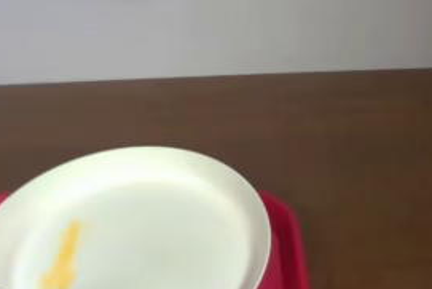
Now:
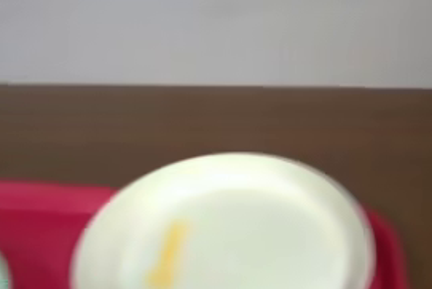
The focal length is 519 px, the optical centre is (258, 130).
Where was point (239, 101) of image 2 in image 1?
[142, 94]
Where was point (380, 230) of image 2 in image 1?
[280, 213]
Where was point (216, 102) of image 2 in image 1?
[117, 98]
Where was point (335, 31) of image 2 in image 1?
[235, 19]
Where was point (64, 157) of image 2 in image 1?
out of view
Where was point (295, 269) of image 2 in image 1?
[197, 259]
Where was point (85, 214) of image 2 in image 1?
out of view
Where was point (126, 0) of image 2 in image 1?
out of view
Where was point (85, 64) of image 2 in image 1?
out of view
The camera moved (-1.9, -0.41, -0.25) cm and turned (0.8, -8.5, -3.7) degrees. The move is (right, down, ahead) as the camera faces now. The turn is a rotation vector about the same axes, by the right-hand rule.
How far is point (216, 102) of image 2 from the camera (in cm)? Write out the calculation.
In image 1: (117, 98)
Lens distortion: small
With the camera's turn undone = (117, 98) rotated by (-0.8, 8.5, 3.7) degrees = (199, 100)
Disparity in x = 199 − 216 = -17 px
Pixels from centre = 199 − 258 = -59 px
Depth = (focal length × move right − pixels from centre × move ahead) / disparity = (519 × (-1.9) − (-59) × (-0.25)) / (-17) = (-986.1 − 14.75) / (-17) = -1000.85 / (-17) = 58.9 cm
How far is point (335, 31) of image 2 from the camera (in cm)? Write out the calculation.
In image 1: (235, 19)
Lens distortion: small
With the camera's turn undone = (235, 19) rotated by (-0.8, 8.5, 3.7) degrees = (319, 27)
Disparity in x = 319 − 335 = -16 px
Pixels from centre = 319 − 258 = 61 px
Depth = (focal length × move right − pixels from centre × move ahead) / disparity = (519 × (-1.9) − 61 × (-0.25)) / (-16) = (-986.1 − (-15.25)) / (-16) = -970.85 / (-16) = 60.7 cm
